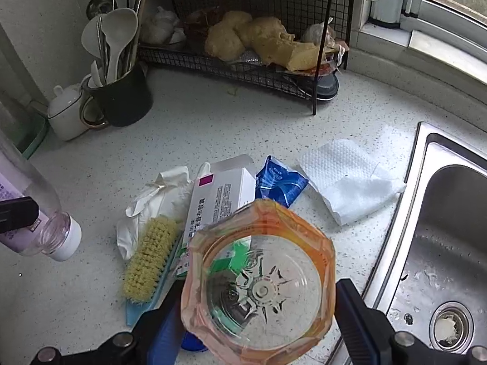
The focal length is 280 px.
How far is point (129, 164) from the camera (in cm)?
35.0
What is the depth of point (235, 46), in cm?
33.0
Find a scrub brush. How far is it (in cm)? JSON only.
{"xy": [150, 257], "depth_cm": 25.2}
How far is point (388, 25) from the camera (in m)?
0.362
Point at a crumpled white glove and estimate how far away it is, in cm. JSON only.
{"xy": [152, 198], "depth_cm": 27.6}
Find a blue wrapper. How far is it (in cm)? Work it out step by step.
Location: (280, 180)
Edge pixels: (258, 173), (297, 197)
Size in the image = sqrt((297 - 258)**2 + (197 - 173)**2) = 46 px
Actual size ~ 5.0 cm
Depth = focal length * actual size / size in the image = 280 * 5.0 / 46 = 30.4 cm
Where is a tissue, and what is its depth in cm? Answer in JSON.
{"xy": [350, 180], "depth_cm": 29.6}
